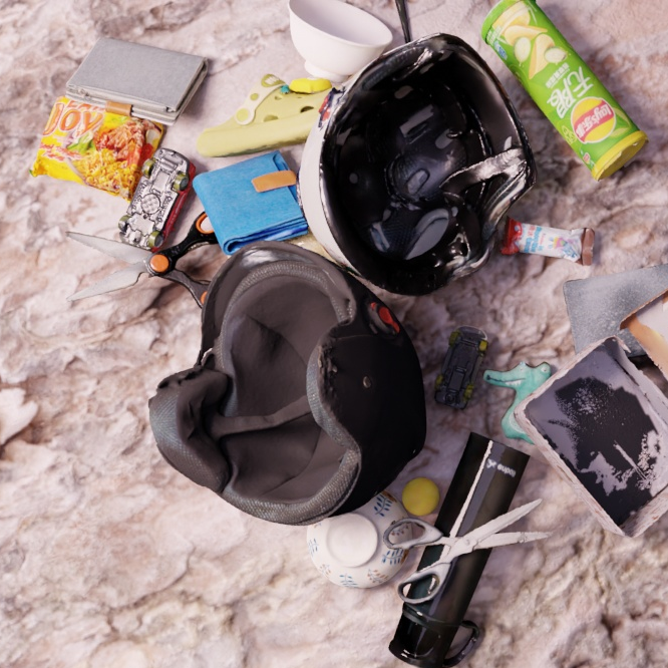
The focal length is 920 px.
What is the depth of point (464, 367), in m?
0.980
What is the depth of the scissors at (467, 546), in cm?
92.2
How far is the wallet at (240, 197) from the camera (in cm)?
99.0
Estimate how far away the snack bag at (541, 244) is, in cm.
100.9
